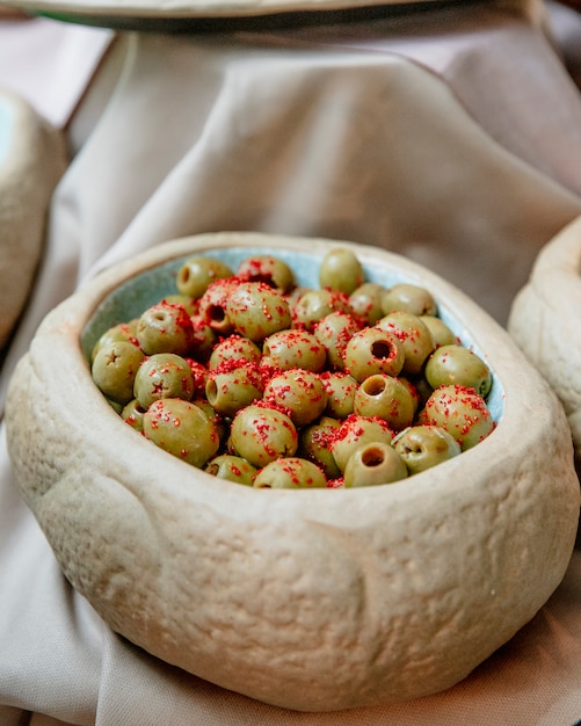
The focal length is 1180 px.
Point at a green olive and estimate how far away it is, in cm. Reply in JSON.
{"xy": [290, 474], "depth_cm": 37.6}
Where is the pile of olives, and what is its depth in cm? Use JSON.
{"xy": [296, 376], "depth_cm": 41.5}
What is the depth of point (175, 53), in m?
0.530
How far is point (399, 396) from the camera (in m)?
0.409
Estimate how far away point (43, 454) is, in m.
0.401
